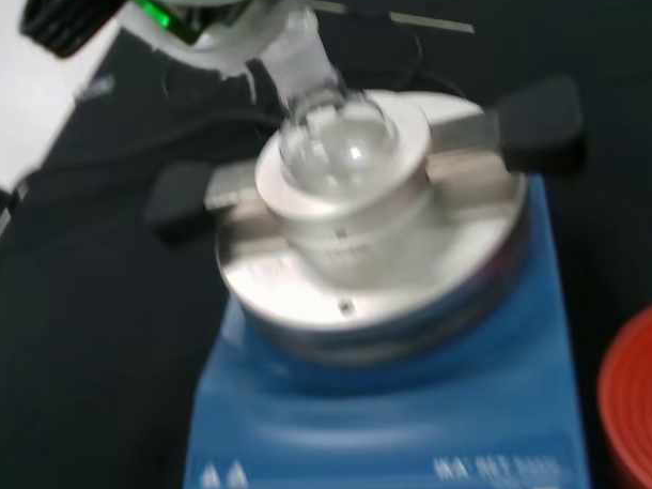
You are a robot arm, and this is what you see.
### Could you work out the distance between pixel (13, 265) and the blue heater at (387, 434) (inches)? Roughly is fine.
Around 15 in.

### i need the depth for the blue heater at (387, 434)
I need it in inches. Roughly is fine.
10 in or so.

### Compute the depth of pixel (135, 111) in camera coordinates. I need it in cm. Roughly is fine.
Maybe 61 cm.

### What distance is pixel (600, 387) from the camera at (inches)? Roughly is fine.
It's 10 in away.

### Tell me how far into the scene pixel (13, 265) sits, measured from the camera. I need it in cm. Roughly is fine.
Depth: 51 cm.

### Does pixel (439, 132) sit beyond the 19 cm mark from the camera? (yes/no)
Yes.

